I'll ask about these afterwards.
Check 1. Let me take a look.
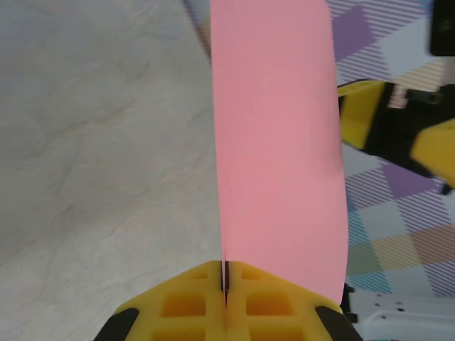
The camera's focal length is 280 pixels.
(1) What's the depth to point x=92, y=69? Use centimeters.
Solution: 37.2
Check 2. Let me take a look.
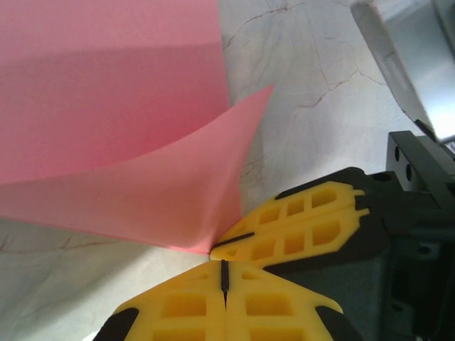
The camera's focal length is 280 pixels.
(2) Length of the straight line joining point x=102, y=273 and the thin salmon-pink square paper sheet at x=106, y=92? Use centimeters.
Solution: 5.7
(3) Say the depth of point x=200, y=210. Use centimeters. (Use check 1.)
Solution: 45.8
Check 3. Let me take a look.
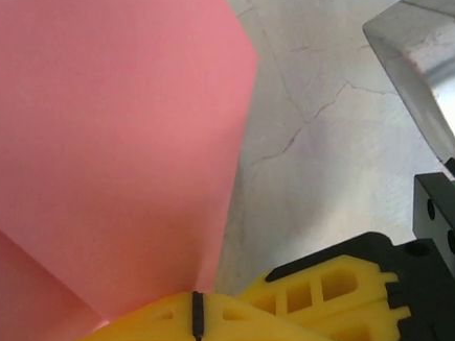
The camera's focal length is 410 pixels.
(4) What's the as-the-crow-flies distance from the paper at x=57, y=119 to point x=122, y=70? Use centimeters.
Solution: 1.8
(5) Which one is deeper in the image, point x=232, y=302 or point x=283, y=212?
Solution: point x=283, y=212
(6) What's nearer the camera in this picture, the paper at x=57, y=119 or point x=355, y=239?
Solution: paper at x=57, y=119
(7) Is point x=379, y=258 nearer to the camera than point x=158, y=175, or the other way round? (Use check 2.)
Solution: point x=379, y=258
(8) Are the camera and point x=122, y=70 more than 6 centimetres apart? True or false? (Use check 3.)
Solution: True
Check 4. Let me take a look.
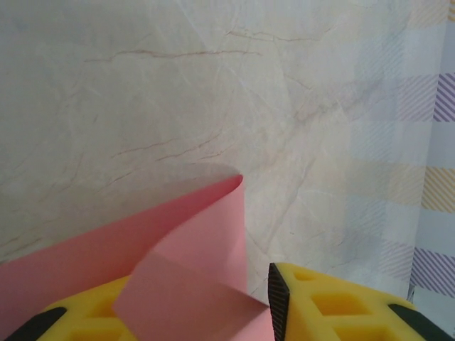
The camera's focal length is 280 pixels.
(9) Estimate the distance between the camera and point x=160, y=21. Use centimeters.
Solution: 8.3
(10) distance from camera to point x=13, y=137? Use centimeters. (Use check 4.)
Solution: 6.1
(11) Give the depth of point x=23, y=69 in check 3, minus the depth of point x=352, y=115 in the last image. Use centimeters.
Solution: -13.6
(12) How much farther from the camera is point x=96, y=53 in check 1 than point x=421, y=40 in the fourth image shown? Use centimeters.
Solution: 5.7
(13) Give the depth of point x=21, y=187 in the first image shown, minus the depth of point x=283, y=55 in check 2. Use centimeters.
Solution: 13.1
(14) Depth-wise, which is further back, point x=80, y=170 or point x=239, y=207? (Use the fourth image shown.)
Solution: point x=239, y=207
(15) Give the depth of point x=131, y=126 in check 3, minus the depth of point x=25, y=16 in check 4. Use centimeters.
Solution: 2.8
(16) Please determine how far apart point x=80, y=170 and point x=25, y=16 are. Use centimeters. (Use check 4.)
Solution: 3.6
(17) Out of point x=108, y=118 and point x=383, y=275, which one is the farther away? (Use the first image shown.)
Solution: point x=383, y=275
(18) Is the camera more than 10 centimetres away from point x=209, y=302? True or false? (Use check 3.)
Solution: False
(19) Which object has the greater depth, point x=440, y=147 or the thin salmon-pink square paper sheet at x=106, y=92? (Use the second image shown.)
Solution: point x=440, y=147
